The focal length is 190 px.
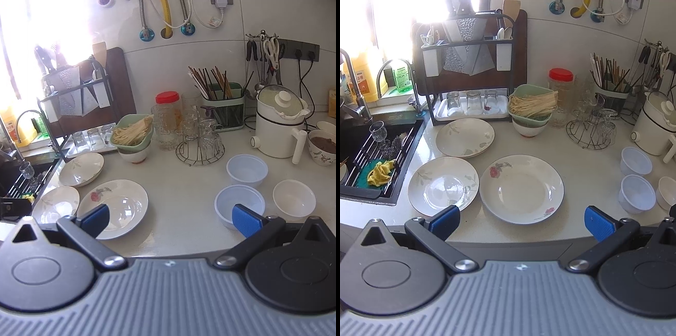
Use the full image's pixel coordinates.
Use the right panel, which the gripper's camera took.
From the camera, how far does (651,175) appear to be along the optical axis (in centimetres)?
52.2

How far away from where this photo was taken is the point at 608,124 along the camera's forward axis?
1.771ft

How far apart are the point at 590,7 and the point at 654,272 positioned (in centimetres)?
76.2

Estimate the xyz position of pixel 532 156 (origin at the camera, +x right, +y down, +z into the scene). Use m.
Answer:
(0.064, -0.030, 0.513)

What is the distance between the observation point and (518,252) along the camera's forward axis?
0.413 metres

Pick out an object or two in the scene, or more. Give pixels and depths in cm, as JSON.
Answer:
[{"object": "pale countertop", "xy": [587, 168], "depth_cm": 53.9}]

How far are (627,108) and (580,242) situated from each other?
0.736 m

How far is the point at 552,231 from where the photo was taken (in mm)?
411

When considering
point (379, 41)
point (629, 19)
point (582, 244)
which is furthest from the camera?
point (379, 41)

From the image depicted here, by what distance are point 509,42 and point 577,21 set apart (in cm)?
30.9

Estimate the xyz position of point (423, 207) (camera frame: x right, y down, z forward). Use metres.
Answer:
(-0.200, 0.095, 0.421)

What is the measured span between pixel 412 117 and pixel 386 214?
0.435 meters

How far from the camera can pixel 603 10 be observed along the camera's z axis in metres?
0.445

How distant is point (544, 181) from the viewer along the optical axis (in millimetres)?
492

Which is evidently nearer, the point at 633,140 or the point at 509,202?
the point at 509,202

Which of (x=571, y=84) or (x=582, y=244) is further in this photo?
(x=571, y=84)

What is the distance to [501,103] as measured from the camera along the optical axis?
0.720m

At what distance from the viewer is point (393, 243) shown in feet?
0.223
